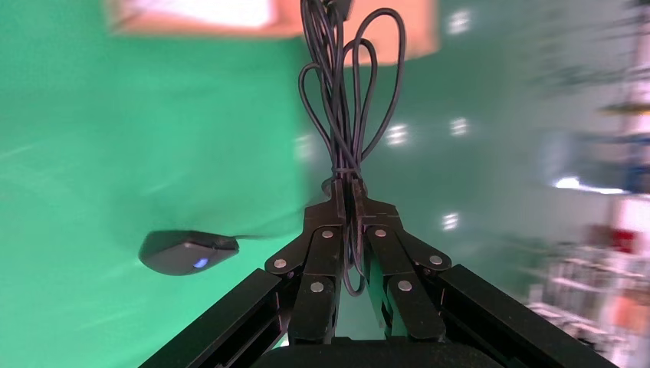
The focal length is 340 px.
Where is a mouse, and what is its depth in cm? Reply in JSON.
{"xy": [188, 252], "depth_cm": 35.7}
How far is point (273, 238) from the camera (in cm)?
45.5
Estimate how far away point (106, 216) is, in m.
0.316
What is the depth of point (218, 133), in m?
0.378
